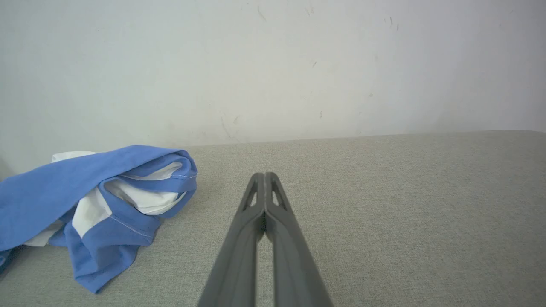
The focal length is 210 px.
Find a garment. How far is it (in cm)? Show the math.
Pixel: (88, 203)
Endpoints: (98, 153), (98, 291)
Size in the image = 291 − 153 = 138 px
Actual size ≈ 14.1 cm
Depth = focal length × actual size / size in the image = 210 × 14.1 / 138 = 21.5 cm
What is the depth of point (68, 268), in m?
0.226
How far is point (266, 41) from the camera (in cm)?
46.4
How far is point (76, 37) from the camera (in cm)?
44.0
